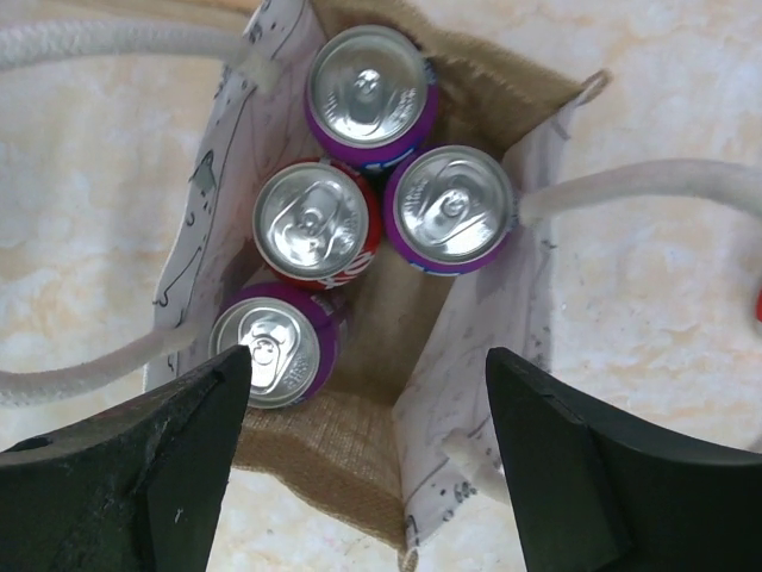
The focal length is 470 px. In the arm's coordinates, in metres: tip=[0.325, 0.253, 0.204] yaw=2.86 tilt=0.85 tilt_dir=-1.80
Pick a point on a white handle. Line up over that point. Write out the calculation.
White handle: pixel (56, 41)
Going straight down, the gripper lands at: (386, 313)
Gap right in the image ≈ -0.087 m
Gap up in the image ≈ 0.089 m
Image right, in the arm's axes = (cos(yaw), sin(yaw)) = (cos(2.86), sin(2.86)) = (-0.961, 0.278)
Image up, in the arm's axes = (-sin(yaw), cos(yaw)) = (-0.278, -0.961)
Move = gap right · image right + gap up · image up = -0.087 · (-0.961, 0.278) + 0.089 · (-0.278, -0.961) = (0.059, -0.110) m
Target = tip + move = (0.325, 0.253) + (0.059, -0.110) = (0.384, 0.143) m
Length of the move = √(0.059² + (-0.110)²) = 0.125 m
Lined up before moving (within 0.02 m)? 0.125 ≥ 0.02, so no
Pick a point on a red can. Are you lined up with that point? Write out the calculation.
Red can: pixel (318, 225)
Going straight down, the gripper lands at: (386, 313)
Gap right in the image ≈ -0.029 m
Gap up in the image ≈ 0.049 m
Image right, in the arm's axes = (cos(yaw), sin(yaw)) = (cos(2.86), sin(2.86)) = (-0.961, 0.278)
Image up, in the arm's axes = (-sin(yaw), cos(yaw)) = (-0.278, -0.961)
Move = gap right · image right + gap up · image up = -0.029 · (-0.961, 0.278) + 0.049 · (-0.278, -0.961) = (0.014, -0.055) m
Target = tip + move = (0.325, 0.253) + (0.014, -0.055) = (0.339, 0.198) m
Length of the move = √(0.014² + (-0.055)²) = 0.057 m
Lined up (within 0.02 m)? 0.057 ≥ 0.02, so no
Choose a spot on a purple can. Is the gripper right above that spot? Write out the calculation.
Purple can: pixel (372, 95)
Going straight down, the gripper lands at: (386, 313)
Gap right in the image ≈ -0.004 m
Gap up in the image ≈ 0.107 m
Image right, in the arm's axes = (cos(yaw), sin(yaw)) = (cos(2.86), sin(2.86)) = (-0.961, 0.278)
Image up, in the arm's axes = (-sin(yaw), cos(yaw)) = (-0.278, -0.961)
Move = gap right · image right + gap up · image up = -0.004 · (-0.961, 0.278) + 0.107 · (-0.278, -0.961) = (-0.026, -0.104) m
Target = tip + move = (0.325, 0.253) + (-0.026, -0.104) = (0.299, 0.149) m
Length of the move = √((-0.026)² + (-0.104)²) = 0.107 m
Lined up (within 0.02 m)? 0.107 ≥ 0.02, so no
